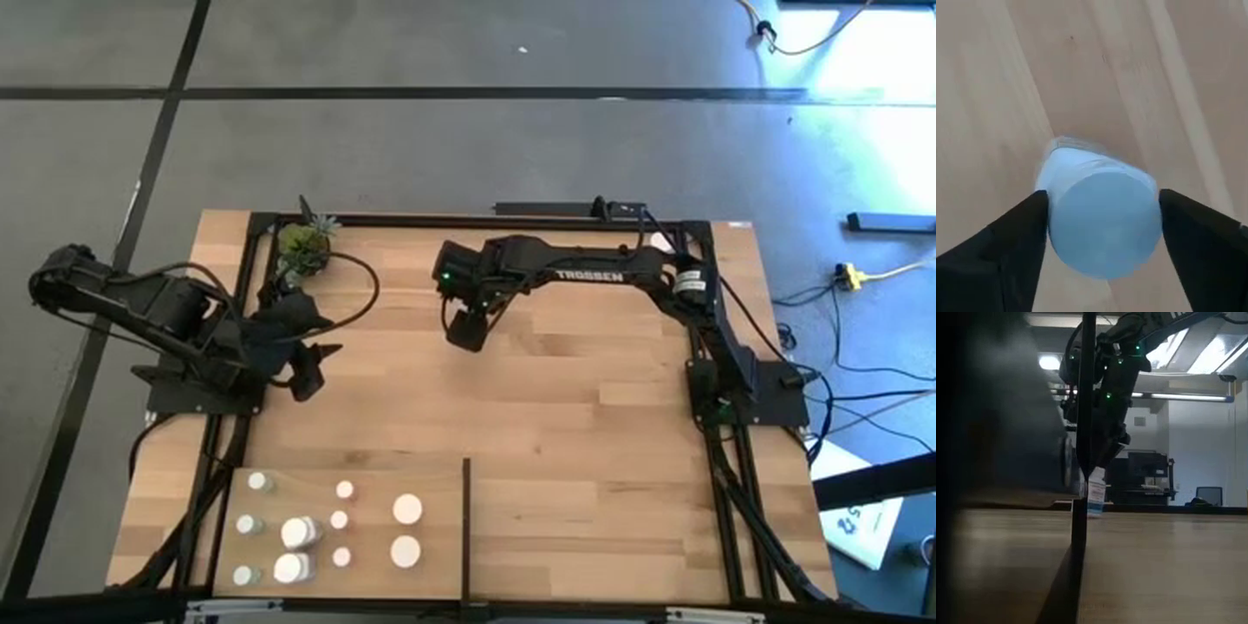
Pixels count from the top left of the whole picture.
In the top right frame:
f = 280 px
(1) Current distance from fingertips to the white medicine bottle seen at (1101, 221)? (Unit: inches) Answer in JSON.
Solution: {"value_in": 0.7}
